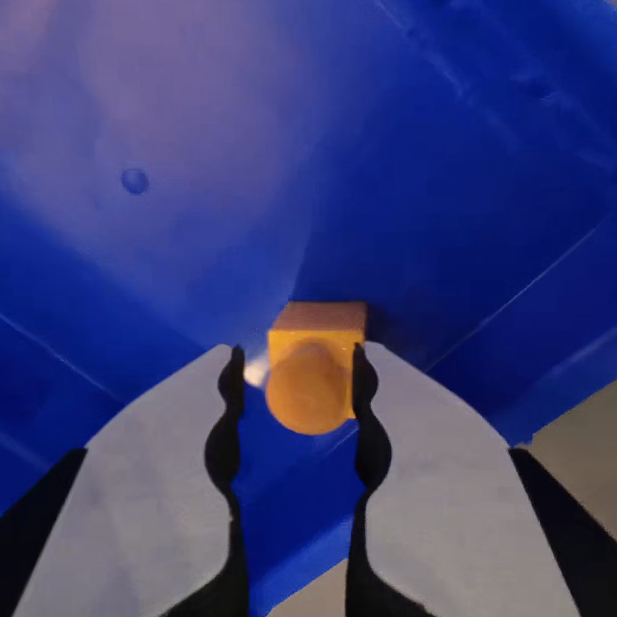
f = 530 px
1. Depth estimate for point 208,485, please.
3.2 in
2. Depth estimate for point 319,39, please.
6.9 in
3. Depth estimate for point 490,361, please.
7.2 in
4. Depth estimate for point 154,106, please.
7.5 in
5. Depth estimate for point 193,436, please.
3.6 in
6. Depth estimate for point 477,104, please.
6.9 in
